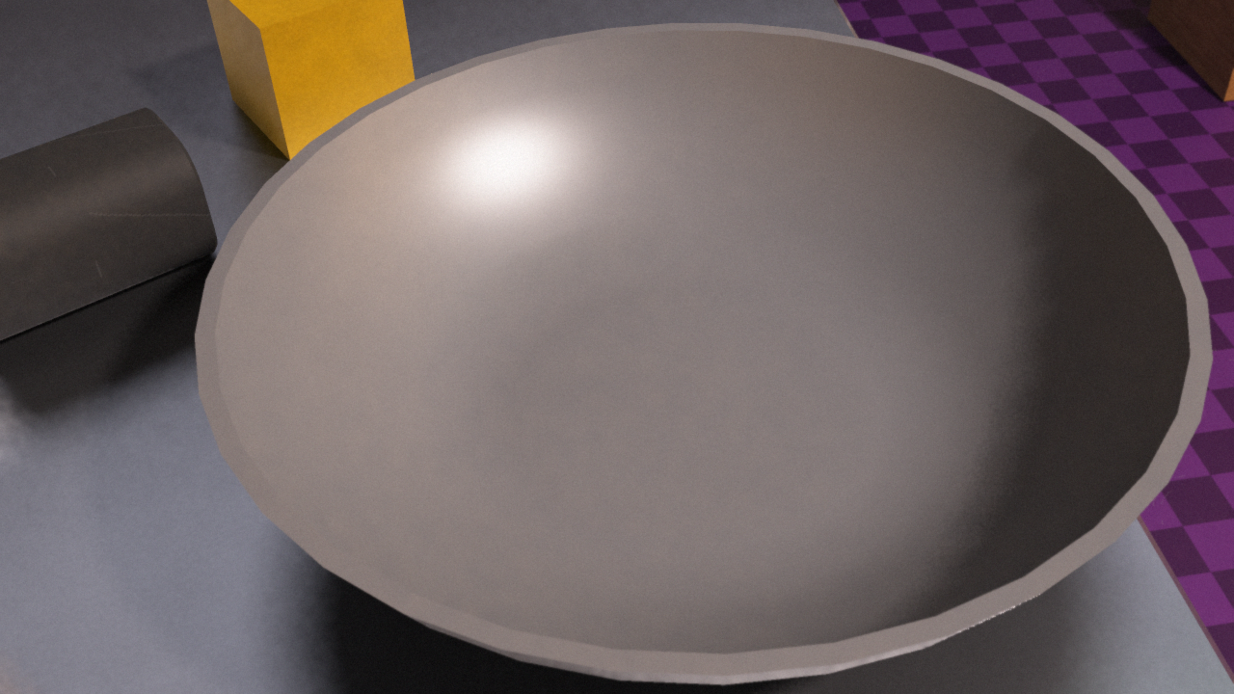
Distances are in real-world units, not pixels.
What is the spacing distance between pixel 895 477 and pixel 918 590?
0.031 m

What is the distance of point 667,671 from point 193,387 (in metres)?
0.126

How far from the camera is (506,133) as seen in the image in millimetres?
266

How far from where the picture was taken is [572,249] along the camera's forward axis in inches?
10.39

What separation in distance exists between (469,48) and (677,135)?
0.283 ft

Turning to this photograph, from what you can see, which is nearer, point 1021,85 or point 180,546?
point 180,546

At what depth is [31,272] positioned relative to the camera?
25.0 cm

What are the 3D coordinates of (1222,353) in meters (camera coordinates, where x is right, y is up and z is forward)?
(0.627, -0.006, 1.427)

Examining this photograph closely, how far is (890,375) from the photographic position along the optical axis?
0.781 feet

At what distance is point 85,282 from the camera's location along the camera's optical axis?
0.847ft

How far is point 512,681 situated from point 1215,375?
1356 mm

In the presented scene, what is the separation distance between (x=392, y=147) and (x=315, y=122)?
0.054 m

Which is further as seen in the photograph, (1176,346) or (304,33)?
(304,33)

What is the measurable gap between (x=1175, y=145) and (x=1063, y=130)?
161.3cm

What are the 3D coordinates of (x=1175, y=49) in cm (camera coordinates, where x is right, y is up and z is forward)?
(76.3, 40.6, 188.3)

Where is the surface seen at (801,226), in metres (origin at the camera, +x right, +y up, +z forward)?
(0.035, 0.023, 0.264)

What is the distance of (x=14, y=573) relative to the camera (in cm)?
21.8

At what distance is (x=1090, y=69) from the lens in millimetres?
1852

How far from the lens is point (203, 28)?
34.9 cm

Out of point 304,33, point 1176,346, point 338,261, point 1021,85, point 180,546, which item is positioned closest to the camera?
point 1176,346

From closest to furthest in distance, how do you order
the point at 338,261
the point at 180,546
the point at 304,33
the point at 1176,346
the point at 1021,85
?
1. the point at 1176,346
2. the point at 180,546
3. the point at 338,261
4. the point at 304,33
5. the point at 1021,85

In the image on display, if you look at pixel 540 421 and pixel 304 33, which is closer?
pixel 540 421

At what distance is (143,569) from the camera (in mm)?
217
